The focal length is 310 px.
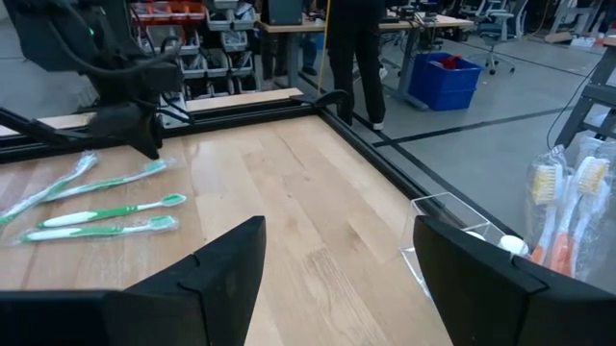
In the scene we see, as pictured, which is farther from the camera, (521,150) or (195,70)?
(521,150)

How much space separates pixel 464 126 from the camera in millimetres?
2653

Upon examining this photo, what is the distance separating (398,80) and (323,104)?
3069 mm

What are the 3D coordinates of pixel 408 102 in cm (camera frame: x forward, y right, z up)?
(307.3, 98.7, 72.3)

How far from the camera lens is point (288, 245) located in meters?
0.394

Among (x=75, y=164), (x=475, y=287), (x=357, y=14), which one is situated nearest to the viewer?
(x=475, y=287)

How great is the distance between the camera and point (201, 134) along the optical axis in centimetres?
63.1

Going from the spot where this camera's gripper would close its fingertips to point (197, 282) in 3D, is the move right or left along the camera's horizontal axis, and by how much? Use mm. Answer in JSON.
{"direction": "left", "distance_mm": 32}

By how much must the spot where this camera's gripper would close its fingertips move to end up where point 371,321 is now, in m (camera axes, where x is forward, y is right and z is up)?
(0.203, 0.052, -0.130)

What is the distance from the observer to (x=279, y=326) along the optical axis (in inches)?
12.06

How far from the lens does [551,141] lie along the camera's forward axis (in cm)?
245.2

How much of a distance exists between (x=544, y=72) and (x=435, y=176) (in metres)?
3.270

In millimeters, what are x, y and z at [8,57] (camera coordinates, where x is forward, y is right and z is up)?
(3582, -3499, 1374)

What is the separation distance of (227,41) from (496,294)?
88.08 inches

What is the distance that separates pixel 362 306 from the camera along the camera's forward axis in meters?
0.326

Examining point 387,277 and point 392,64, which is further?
point 392,64

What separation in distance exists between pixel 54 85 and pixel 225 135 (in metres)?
3.329

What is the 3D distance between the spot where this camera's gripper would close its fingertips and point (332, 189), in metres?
0.382

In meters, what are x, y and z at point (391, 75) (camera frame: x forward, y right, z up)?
(3.600, 0.955, 1.161)

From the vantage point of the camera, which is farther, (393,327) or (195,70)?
(195,70)

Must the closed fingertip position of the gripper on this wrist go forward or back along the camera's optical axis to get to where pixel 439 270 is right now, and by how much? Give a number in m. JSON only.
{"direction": "back", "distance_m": 0.021}

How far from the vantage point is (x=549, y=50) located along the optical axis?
4.761m

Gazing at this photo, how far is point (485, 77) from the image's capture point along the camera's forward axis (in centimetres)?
377.0

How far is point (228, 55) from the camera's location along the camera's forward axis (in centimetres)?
210.0

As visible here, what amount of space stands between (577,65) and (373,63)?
364.6cm

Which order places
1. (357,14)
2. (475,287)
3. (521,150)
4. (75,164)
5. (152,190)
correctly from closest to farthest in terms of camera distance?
(475,287), (152,190), (75,164), (357,14), (521,150)

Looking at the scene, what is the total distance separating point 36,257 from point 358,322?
1.253 feet
